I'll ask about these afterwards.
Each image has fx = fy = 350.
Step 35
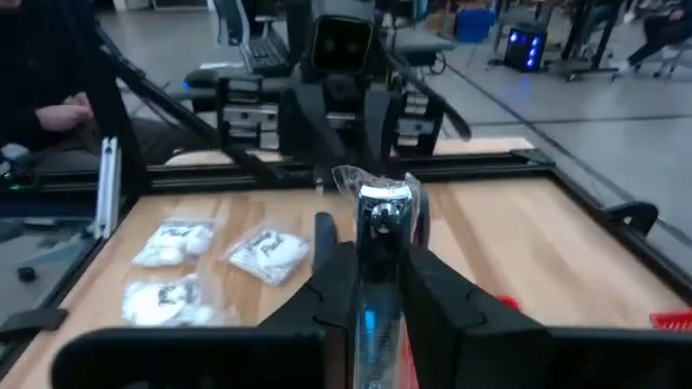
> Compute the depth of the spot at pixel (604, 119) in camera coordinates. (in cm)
327.7 cm
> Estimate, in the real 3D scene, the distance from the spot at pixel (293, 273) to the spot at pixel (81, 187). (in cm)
42.4 cm
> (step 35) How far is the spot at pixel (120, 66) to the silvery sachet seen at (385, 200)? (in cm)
53.7 cm
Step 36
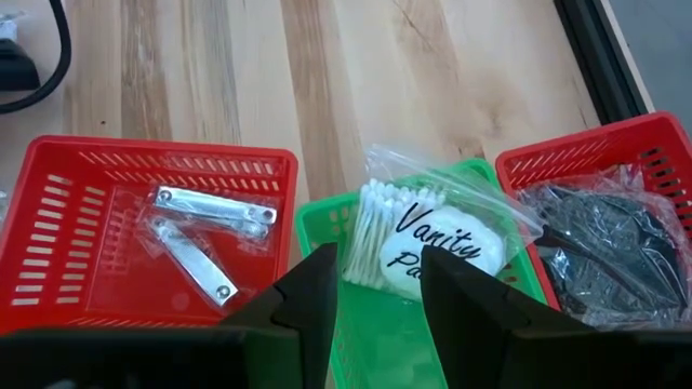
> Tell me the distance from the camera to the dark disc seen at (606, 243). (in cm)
20.3 cm
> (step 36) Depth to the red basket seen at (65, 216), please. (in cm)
21.3 cm
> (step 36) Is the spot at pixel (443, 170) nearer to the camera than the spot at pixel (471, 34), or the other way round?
The spot at pixel (443, 170)
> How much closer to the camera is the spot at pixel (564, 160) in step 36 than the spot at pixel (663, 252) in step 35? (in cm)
23.5 cm
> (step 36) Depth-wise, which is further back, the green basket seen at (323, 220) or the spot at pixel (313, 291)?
The green basket seen at (323, 220)
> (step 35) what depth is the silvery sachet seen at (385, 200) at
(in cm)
9.9 cm
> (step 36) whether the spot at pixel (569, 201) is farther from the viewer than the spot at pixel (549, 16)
No
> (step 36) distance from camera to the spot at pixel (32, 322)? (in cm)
19.4 cm
